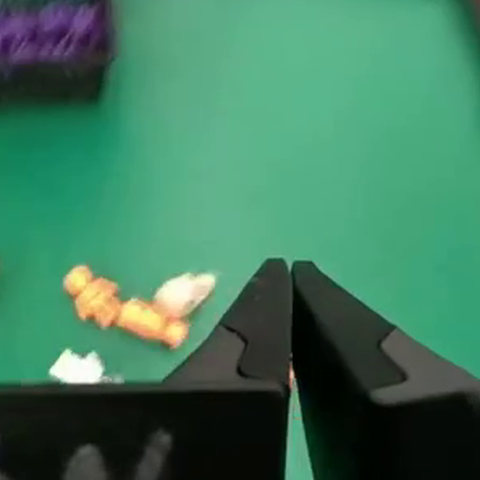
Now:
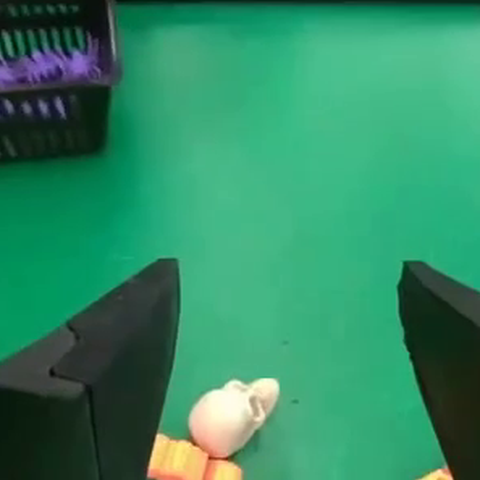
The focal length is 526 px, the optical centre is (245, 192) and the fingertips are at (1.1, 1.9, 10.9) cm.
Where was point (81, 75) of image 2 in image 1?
[83, 32]
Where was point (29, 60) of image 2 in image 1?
[42, 14]
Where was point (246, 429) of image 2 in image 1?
[192, 303]
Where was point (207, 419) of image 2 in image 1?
[167, 296]
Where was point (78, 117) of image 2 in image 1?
[83, 78]
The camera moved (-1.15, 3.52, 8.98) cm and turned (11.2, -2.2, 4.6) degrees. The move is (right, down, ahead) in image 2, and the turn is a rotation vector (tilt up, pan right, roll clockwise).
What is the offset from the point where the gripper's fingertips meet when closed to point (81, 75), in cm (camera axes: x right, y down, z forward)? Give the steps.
In image 1: (83, 32)
Lens distortion: small
Without the rotation = (83, 32) rotated by (-11.2, 2.2, -4.6) degrees = (103, 152)
Shift in y = 152 - 75 = 77 px
Pixels from centre = 152 - 192 = -40 px
Depth = (focal length · move down - pixels from centre · move ahead) / shift = (526 · 3.52 - (-40) · 8.98) / 77 = (1851.52 - (-359.2)) / 77 = 2210.72 / 77 = 28.7 cm
Right of the camera = (x - centre x) · depth / focal length = (81 - 245) · 28.7 / 526 = -8.9 cm
Down from the camera = (y - centre y) · depth / focal length = (75 - 192) · 28.7 / 526 = -6.4 cm
Offset = (right, down, depth) - fingertips = (-8.9, -6.4, 28.7) - (1.1, 1.9, 10.9) = (-10.0, -8.3, 17.8) cm
Between the fingers? no
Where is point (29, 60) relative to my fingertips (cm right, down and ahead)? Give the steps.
In image 1: (42, 14)
Lens distortion: small
Without the rotation = (42, 14) rotated by (-11.2, 2.2, -4.6) degrees = (64, 139)
Shift in y = 139 - 60 = 79 px
Pixels from centre = 139 - 192 = -53 px
Depth = (focal length · move down - pixels from centre · move ahead) / shift = (526 · 3.52 - (-53) · 8.98) / 79 = (1851.52 - (-475.94)) / 79 = 2327.46 / 79 = 29.5 cm
Right of the camera = (x - centre x) · depth / focal length = (29 - 245) · 29.5 / 526 = -12.1 cm
Down from the camera = (y - centre y) · depth / focal length = (60 - 192) · 29.5 / 526 = -7.4 cm
Offset = (right, down, depth) - fingertips = (-12.1, -7.4, 29.5) - (1.1, 1.9, 10.9) = (-13.2, -9.3, 18.6) cm
Between the fingers? no
